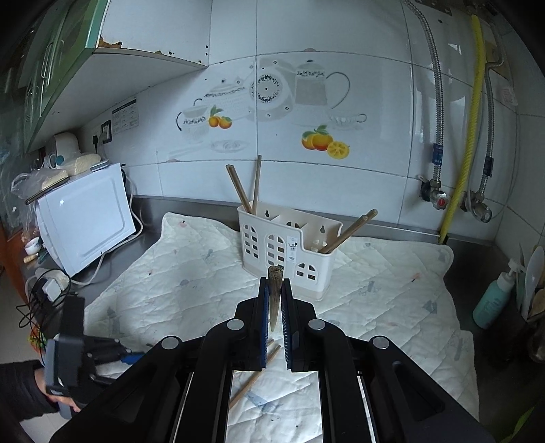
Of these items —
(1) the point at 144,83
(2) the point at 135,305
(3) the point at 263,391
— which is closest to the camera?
(3) the point at 263,391

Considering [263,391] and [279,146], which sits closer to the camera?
[263,391]

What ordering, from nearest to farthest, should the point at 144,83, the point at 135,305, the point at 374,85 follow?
1. the point at 374,85
2. the point at 135,305
3. the point at 144,83

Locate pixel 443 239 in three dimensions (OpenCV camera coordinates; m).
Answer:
(0.394, 0.017, 0.363)

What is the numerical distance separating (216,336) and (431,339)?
15.14 inches

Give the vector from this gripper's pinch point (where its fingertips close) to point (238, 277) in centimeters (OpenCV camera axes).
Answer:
(-7.3, 6.1, 30.7)

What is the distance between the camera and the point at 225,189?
0.513 metres

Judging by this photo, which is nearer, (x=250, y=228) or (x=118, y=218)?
(x=250, y=228)

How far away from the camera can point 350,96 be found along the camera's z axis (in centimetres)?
32.8

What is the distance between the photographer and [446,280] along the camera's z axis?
0.378 metres

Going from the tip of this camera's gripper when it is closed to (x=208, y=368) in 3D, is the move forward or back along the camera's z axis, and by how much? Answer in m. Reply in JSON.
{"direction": "back", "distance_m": 0.078}

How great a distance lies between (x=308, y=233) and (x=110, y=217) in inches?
22.38

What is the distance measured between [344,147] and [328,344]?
1.315ft

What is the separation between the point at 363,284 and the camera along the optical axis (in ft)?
1.341

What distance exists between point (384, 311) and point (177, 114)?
0.660 metres

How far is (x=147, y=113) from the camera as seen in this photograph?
47.4cm

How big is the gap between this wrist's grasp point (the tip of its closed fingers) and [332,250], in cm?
21.7

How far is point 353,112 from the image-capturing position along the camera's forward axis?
34.2 cm

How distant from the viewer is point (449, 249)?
1.153 ft

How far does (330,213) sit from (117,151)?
2.495ft

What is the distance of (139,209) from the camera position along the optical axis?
2.097 feet

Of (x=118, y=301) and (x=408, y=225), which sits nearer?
(x=118, y=301)

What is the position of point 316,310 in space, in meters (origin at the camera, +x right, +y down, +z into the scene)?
(0.080, 0.142, 0.354)

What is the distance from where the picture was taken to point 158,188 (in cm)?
58.8

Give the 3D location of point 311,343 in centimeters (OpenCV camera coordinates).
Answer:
(1.5, 4.1, 6.9)

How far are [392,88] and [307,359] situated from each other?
454 millimetres

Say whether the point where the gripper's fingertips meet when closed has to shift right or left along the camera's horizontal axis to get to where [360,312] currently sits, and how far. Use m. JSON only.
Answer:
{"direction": "right", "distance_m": 0.160}
